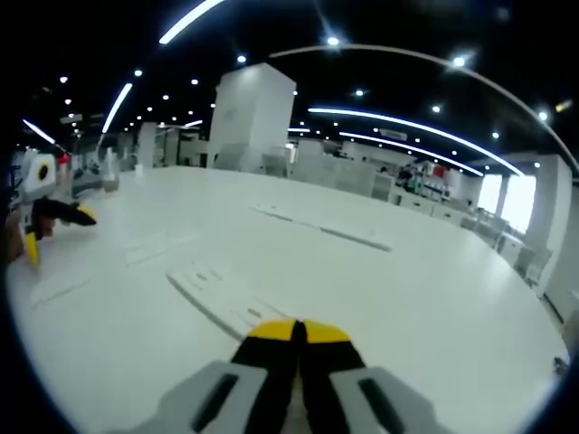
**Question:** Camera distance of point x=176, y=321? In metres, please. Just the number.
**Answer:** 0.10

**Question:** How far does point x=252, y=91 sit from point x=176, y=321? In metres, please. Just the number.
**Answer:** 3.08

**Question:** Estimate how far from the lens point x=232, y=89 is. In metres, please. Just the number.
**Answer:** 2.40

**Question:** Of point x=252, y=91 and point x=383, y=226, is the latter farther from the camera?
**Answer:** No

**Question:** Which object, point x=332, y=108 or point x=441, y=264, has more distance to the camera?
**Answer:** point x=332, y=108

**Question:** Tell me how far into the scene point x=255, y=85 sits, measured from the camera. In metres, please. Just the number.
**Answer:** 2.20

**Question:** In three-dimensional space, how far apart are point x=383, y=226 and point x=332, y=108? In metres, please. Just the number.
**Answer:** 4.61

